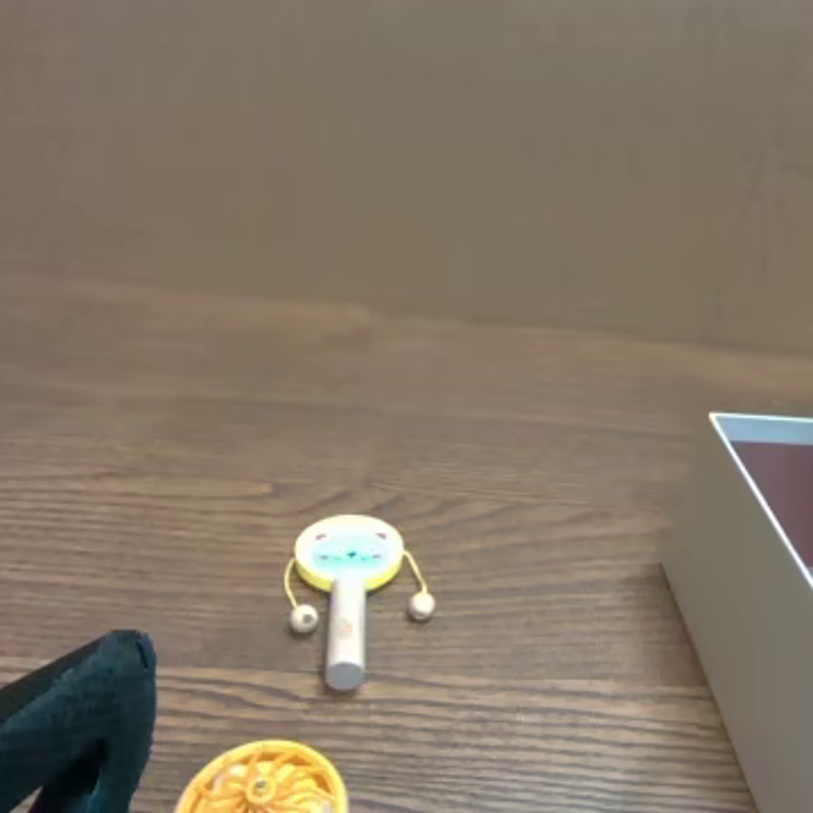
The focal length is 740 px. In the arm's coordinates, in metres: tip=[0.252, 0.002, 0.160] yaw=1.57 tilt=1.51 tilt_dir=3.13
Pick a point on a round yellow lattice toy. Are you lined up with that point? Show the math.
Round yellow lattice toy: at (272, 777)
Going straight down, the gripper lands: below the image
Offset right in the image ~ -0.054 m
Offset up in the image ~ 0.075 m
Image right, in the arm's axes = (cos(yaw), sin(yaw)) = (cos(1.57), sin(1.57)) = (0.001, 1.000)
Image up, in the arm's axes = (-sin(yaw), cos(yaw)) = (-1.000, 0.001)
Move = offset right * image right + offset up * image up = -0.054 * (0.001, 1.000) + 0.075 * (-1.000, 0.001) = (-0.075, -0.054) m
Target = tip + move = (0.252, 0.002) + (-0.075, -0.054) = (0.177, -0.052) m
Length of the move = sqrt((-0.075)**2 + (-0.054)**2) = 0.092 m
Lined up (within 0.02 m)? 0.092 >= 0.02, so no
